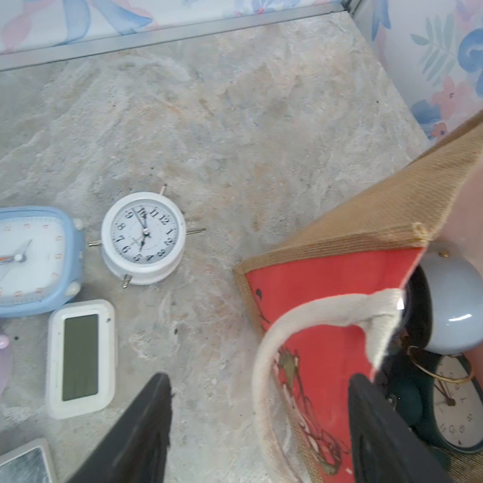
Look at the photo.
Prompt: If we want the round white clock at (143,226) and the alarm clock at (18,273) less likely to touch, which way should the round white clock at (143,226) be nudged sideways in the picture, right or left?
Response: right

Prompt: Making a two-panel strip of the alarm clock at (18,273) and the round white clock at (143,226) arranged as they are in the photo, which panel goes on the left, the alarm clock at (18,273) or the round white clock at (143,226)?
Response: the alarm clock

